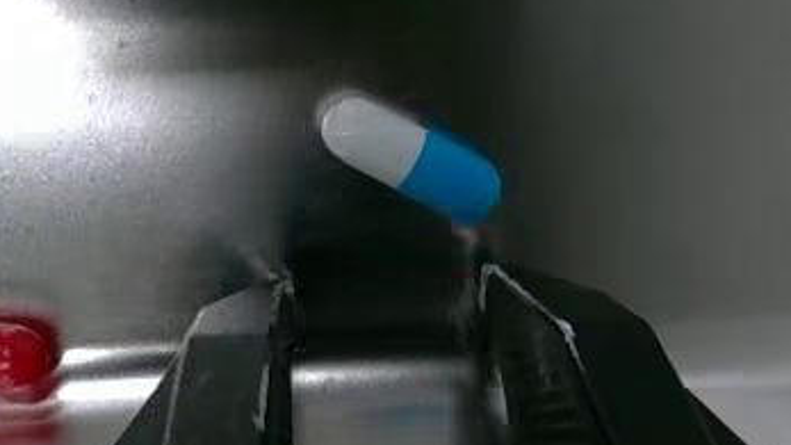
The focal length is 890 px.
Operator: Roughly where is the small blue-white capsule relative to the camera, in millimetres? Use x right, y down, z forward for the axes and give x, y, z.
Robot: (13, -9, 97)
